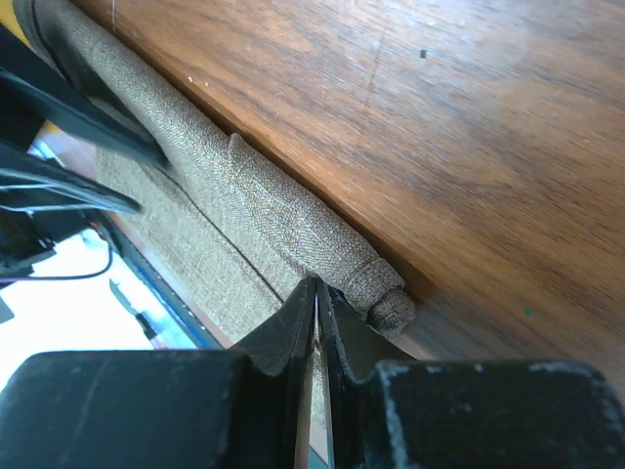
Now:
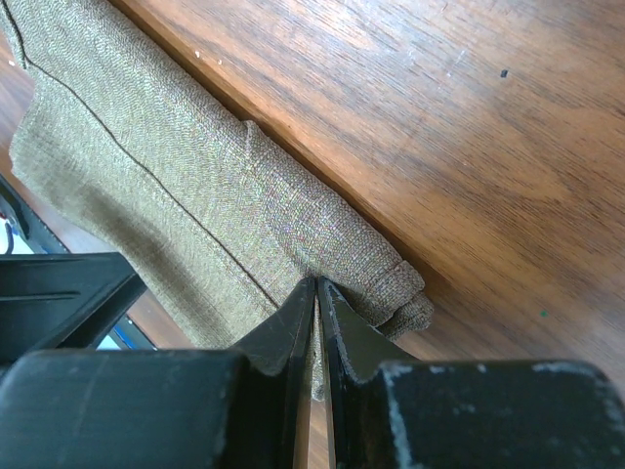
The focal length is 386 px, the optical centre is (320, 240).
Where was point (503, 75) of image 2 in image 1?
[422, 56]
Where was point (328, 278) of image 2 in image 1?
[322, 279]
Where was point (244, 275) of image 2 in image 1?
[258, 278]
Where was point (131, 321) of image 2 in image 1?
[204, 328]
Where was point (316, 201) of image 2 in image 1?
[292, 204]
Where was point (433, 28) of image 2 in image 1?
[352, 20]
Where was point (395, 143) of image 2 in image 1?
[350, 140]
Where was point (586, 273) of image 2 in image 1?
[557, 264]
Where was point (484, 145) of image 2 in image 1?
[425, 131]
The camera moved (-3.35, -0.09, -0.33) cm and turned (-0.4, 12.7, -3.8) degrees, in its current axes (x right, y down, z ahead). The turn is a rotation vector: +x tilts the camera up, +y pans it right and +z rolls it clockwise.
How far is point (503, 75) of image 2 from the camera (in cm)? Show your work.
In image 1: (422, 56)
Lens distortion: small
With the camera's turn undone = (422, 56) rotated by (0.4, -12.7, 3.8) degrees = (346, 64)
Shift in x = 346 - 503 = -157 px
Pixels from centre = 346 - 320 = 26 px
Depth = (focal length * move right - pixels from centre * move ahead) / shift = (386 * (-3.35) - 26 * (-0.33)) / (-157) = (-1293.1 - (-8.58)) / (-157) = -1284.52 / (-157) = 8.2 cm
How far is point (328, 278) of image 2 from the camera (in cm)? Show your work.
In image 1: (322, 279)
Lens distortion: small
With the camera's turn undone = (322, 279) rotated by (0.4, -12.7, 3.8) degrees = (233, 274)
Shift in x = 233 - 328 = -95 px
Pixels from centre = 233 - 320 = -87 px
Depth = (focal length * move right - pixels from centre * move ahead) / shift = (386 * (-3.35) - (-87) * (-0.33)) / (-95) = (-1293.1 - 28.71) / (-95) = -1321.81 / (-95) = 13.9 cm
